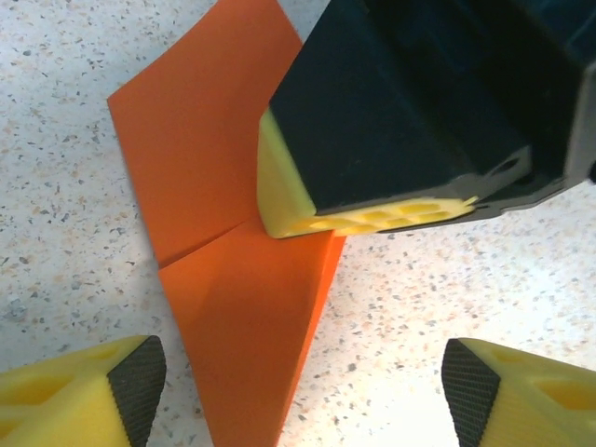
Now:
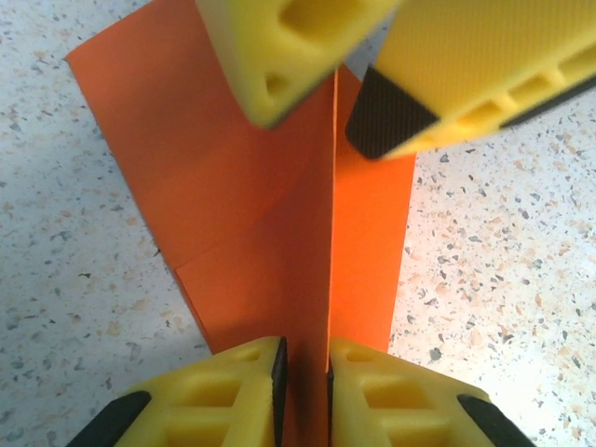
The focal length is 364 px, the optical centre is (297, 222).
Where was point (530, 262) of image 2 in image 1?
[428, 320]
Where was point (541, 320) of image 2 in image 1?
[424, 360]
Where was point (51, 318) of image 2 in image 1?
[103, 288]
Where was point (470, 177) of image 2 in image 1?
[405, 254]
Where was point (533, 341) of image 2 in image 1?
[415, 372]
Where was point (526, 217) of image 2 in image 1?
[434, 290]
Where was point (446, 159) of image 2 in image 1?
[392, 237]
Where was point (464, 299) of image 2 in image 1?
[379, 336]
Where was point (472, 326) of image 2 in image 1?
[379, 354]
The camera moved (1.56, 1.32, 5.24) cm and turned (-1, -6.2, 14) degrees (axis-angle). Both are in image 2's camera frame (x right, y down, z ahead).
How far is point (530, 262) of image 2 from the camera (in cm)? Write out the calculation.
Same point in image 1: (428, 320)
Lens distortion: small
With the camera's turn undone = (428, 320) rotated by (1, 6.2, -14) degrees = (494, 277)
Parallax in x = 494 - 530 = -36 px
Pixels from centre = 494 - 297 = 197 px
Depth = (focal length · move right - pixels from centre · move ahead) / parallax = (364 · 1.56 - 197 · 5.24) / (-36) = (567.84 - 1032.28) / (-36) = -464.44 / (-36) = 12.9 cm
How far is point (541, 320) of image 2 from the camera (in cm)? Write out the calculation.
Same point in image 1: (424, 360)
Lens distortion: small
With the camera's turn undone = (424, 360) rotated by (1, 6.2, -14) degrees = (500, 318)
Parallax in x = 500 - 541 = -41 px
Pixels from centre = 500 - 297 = 203 px
Depth = (focal length · move right - pixels from centre · move ahead) / parallax = (364 · 1.56 - 203 · 5.24) / (-41) = (567.84 - 1063.72) / (-41) = -495.88 / (-41) = 12.1 cm
